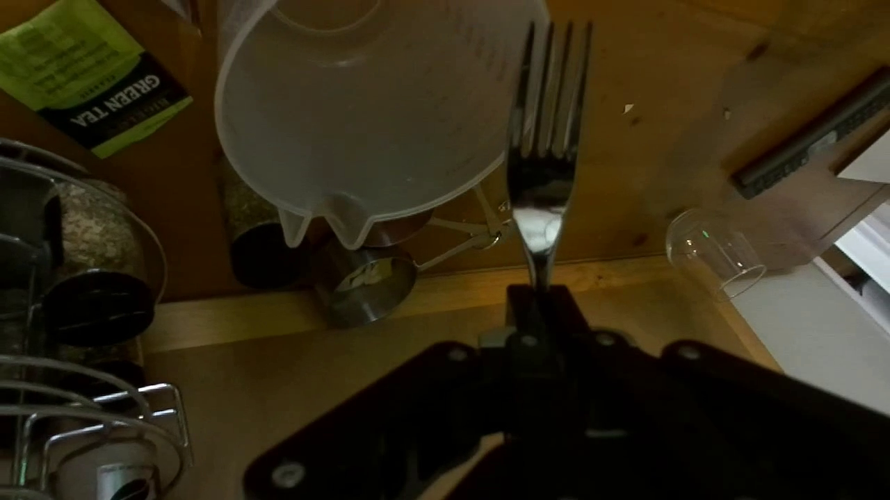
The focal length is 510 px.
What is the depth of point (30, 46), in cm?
24.6
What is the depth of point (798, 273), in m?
0.935
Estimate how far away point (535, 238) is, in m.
0.152
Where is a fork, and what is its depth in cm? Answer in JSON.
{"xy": [539, 169], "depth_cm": 15.1}
